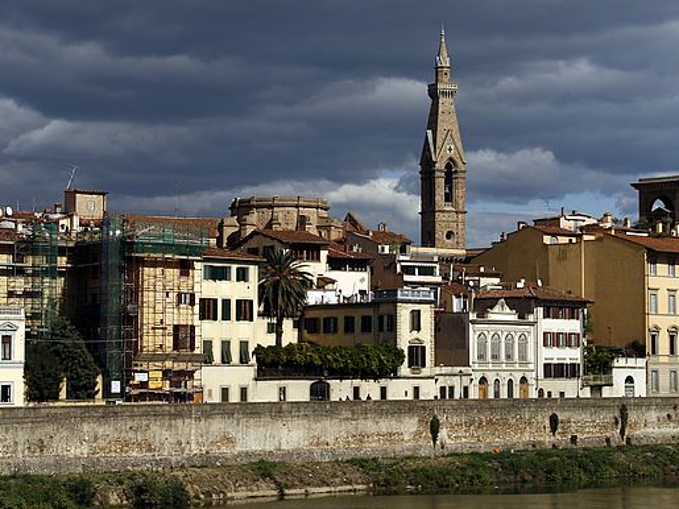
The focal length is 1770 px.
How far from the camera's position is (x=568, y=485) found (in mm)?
79438

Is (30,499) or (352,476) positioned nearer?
(30,499)

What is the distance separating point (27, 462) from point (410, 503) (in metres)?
15.2

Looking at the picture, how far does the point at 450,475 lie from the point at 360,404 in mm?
5201

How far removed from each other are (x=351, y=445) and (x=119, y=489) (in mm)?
14254

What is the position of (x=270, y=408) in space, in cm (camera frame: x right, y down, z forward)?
(-296, 662, 7626)

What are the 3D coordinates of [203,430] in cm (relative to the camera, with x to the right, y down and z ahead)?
(-568, 736, 7395)

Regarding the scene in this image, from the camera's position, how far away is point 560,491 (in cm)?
7738

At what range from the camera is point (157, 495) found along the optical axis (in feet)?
223

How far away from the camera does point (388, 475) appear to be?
76.6 meters

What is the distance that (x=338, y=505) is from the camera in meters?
68.8

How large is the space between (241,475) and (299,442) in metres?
5.07

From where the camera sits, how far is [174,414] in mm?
72953

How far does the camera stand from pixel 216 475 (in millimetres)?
72141

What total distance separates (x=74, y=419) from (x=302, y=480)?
1038cm

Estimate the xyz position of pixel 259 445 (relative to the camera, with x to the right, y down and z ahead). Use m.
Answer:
(-3.44, 8.15, 75.70)

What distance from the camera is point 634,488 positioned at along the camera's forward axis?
79059mm

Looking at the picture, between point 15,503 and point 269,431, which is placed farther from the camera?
point 269,431

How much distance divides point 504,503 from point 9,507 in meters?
20.3

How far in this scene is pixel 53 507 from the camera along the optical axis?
64.0 m

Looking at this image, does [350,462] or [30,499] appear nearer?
[30,499]
